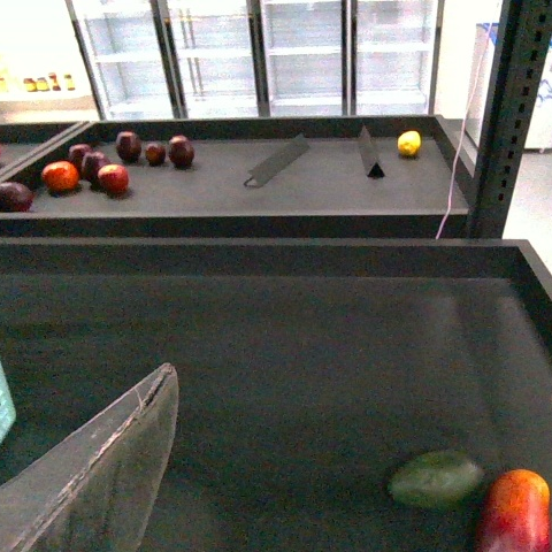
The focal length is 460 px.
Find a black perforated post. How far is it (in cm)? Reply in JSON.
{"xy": [528, 20], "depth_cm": 62.9}
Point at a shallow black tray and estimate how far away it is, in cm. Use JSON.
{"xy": [336, 359], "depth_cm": 67.2}
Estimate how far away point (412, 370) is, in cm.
65.0
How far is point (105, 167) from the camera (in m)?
1.196
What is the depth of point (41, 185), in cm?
124.8
